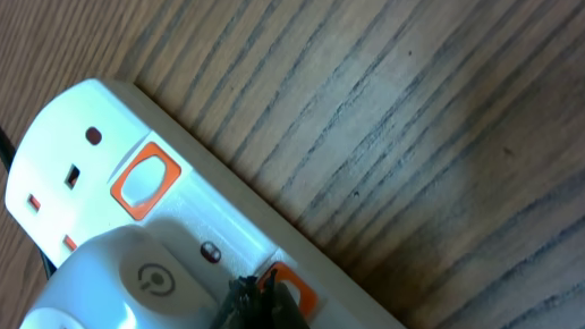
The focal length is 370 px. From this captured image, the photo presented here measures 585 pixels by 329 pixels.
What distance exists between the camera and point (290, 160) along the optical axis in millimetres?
117

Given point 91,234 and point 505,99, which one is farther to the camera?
point 91,234

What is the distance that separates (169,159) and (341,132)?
52 mm

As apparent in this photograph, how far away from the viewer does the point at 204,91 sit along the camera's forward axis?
0.124 metres

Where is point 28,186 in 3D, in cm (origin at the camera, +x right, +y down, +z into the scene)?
(-9.4, 0.8, 12.4)

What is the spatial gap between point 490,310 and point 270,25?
0.103 metres

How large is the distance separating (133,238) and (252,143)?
4.8 centimetres

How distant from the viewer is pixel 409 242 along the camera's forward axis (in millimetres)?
108

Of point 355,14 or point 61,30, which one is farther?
point 61,30

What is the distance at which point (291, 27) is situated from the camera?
0.112 m

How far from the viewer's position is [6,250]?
6.82 inches

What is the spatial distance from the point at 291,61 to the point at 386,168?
43 millimetres

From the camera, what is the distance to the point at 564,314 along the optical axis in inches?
3.85

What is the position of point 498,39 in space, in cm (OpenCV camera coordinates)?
(5.1, -3.1, 9.5)

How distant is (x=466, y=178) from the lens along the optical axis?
10.1cm

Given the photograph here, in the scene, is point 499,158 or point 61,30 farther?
point 61,30

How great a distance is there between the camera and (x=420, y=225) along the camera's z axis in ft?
0.350

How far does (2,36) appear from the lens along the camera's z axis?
15.4 centimetres

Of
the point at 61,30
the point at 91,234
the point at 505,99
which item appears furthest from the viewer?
the point at 61,30

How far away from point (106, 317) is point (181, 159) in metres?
0.048

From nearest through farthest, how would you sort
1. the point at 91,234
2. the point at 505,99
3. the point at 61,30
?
the point at 505,99, the point at 91,234, the point at 61,30

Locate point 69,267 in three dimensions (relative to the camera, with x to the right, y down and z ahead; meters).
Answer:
(-0.052, 0.024, 0.082)

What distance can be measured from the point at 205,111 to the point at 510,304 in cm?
10.7
